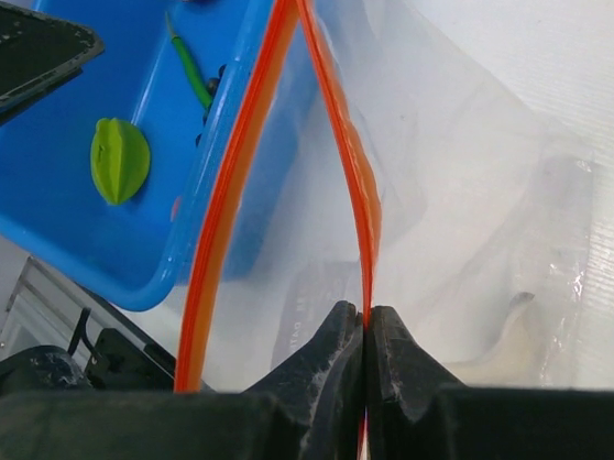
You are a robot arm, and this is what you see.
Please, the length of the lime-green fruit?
Maybe 91 millimetres.
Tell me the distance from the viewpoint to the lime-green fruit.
Looks like 508 millimetres.
